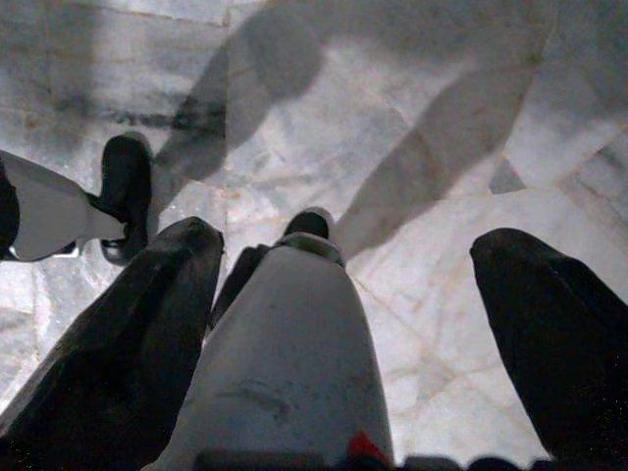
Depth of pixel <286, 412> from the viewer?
10.2 centimeters or so.
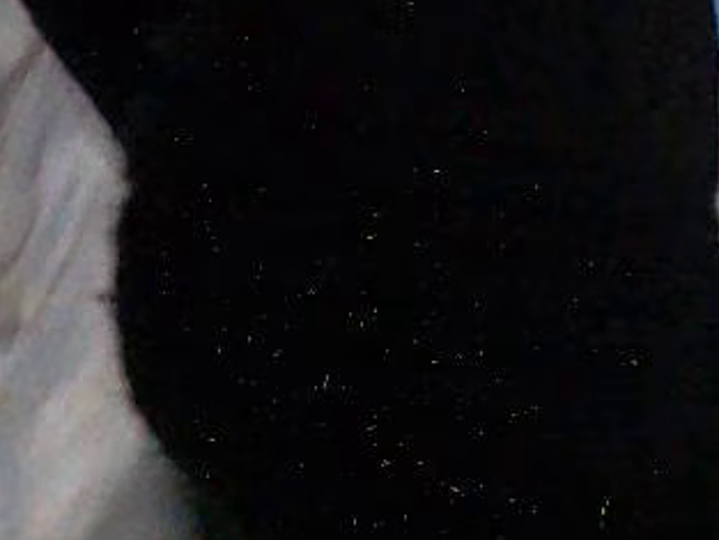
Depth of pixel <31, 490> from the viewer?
69.3 centimeters or so.
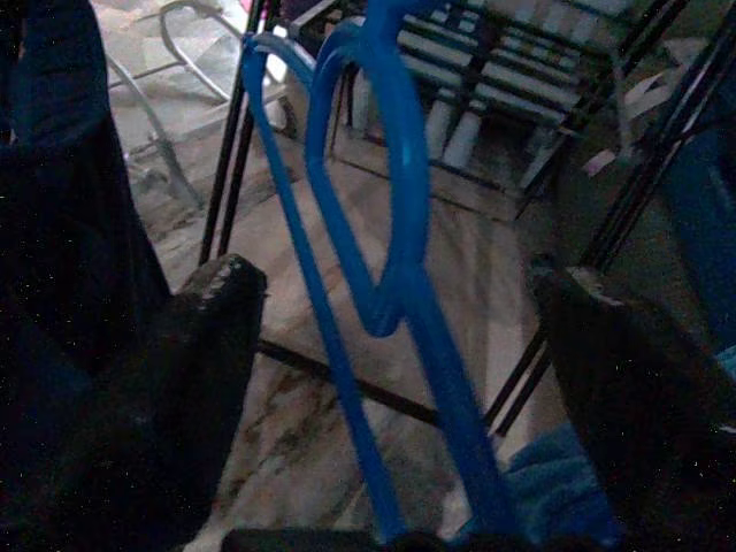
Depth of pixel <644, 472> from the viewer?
6.6 centimeters or so.
